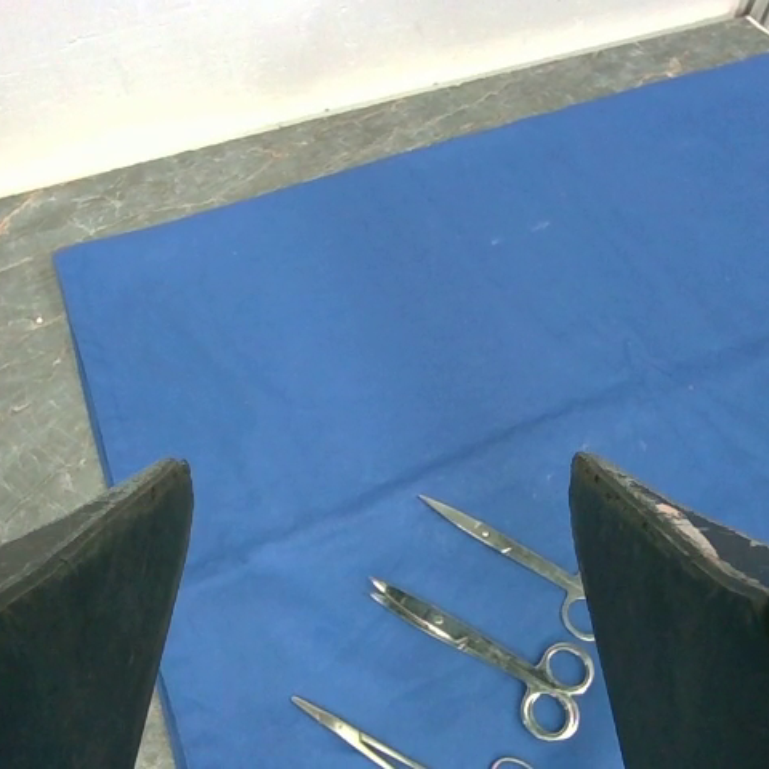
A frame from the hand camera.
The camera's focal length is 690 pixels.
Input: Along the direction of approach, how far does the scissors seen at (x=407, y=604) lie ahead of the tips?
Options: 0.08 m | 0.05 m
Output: 0.08 m
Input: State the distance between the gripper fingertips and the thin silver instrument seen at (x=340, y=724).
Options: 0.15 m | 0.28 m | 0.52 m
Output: 0.28 m
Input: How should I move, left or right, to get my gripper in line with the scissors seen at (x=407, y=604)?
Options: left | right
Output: right
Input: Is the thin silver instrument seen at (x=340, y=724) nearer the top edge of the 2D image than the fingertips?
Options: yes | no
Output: no
